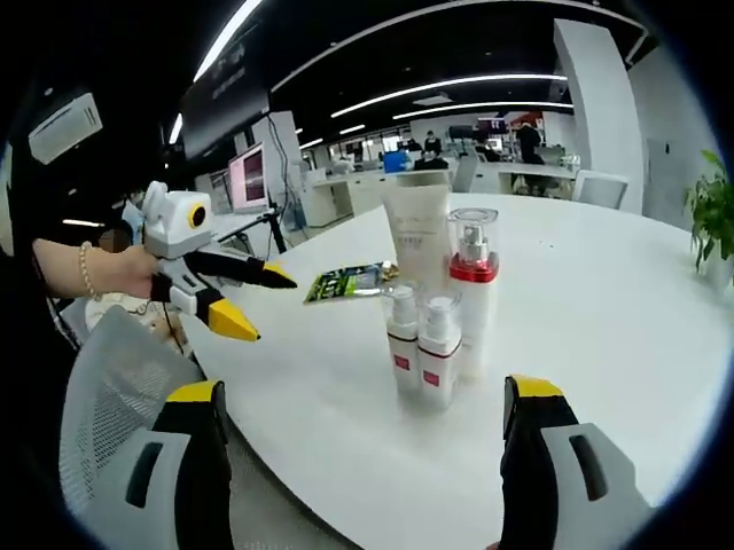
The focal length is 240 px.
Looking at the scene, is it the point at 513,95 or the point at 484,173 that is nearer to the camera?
the point at 484,173

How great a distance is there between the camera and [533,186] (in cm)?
244.9

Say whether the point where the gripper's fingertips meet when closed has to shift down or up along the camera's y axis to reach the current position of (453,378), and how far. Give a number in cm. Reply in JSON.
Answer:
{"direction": "down", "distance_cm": 3.2}

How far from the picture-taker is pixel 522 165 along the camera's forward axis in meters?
2.357

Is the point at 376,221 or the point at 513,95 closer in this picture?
the point at 376,221

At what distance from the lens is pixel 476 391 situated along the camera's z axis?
0.675 ft

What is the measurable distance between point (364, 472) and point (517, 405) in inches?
6.18

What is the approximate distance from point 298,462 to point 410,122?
253.21 inches

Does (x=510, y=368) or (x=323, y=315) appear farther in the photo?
(x=323, y=315)

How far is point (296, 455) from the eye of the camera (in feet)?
0.586

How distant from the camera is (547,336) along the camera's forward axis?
0.232 metres

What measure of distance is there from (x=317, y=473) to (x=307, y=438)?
4.2 cm

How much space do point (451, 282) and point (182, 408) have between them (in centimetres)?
19.3

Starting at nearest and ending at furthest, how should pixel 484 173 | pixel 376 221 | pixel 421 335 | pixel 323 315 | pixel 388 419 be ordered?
pixel 421 335 → pixel 388 419 → pixel 323 315 → pixel 376 221 → pixel 484 173

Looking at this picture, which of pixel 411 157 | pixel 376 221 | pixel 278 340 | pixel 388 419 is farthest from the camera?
pixel 411 157

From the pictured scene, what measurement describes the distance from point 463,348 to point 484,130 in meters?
5.466

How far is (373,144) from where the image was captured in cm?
522.4

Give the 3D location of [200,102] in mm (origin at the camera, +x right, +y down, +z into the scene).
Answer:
(-633, -673, 593)

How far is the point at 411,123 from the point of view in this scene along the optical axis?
507.8 centimetres

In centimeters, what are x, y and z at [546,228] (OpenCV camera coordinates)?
(49.3, -12.8, 51.0)

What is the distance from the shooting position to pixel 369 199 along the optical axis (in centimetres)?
294.4

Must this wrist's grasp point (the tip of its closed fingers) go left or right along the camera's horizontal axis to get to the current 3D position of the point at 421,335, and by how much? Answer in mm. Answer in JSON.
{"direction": "right", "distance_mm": 31}

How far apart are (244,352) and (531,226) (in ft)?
2.397

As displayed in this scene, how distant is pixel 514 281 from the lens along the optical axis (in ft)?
1.153

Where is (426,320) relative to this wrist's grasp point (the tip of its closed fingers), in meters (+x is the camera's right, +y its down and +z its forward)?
(0.032, -0.025, 0.035)

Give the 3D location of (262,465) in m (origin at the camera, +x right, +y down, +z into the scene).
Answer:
(-0.102, 0.192, 0.172)

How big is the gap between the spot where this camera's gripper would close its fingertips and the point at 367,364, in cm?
15.7
